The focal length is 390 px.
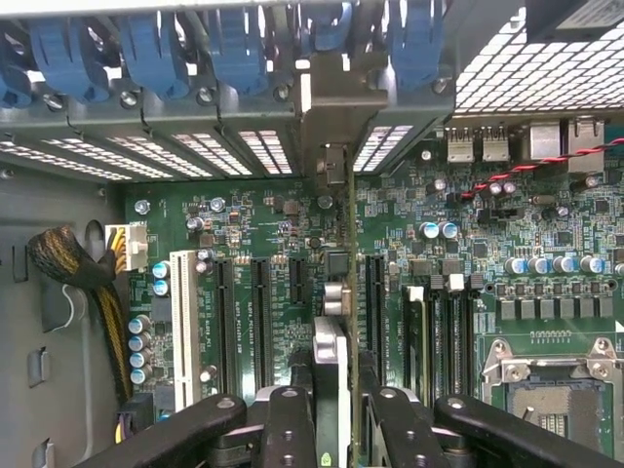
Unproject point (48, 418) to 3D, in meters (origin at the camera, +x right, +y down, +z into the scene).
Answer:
(-0.111, 0.076, 0.160)

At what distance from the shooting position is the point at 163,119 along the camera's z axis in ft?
0.34

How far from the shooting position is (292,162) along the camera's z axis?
0.17 metres

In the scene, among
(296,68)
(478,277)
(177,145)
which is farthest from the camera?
(478,277)

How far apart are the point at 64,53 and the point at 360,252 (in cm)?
15.7

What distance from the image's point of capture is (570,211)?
0.684 ft

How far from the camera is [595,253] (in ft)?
0.68

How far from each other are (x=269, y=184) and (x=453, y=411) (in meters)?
0.15

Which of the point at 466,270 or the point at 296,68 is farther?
the point at 466,270

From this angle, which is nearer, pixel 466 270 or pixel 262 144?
pixel 262 144

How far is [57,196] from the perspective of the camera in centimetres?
16.8

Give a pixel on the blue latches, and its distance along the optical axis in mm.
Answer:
[157,50], 87 mm

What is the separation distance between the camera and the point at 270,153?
14.9cm

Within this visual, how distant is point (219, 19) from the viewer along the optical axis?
0.09m

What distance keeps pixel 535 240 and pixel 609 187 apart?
50mm

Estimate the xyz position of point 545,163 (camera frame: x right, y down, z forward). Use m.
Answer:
(0.109, -0.035, 0.176)

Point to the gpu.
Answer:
(333, 323)

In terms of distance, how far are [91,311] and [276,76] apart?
15.7 centimetres

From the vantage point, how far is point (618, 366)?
207 mm
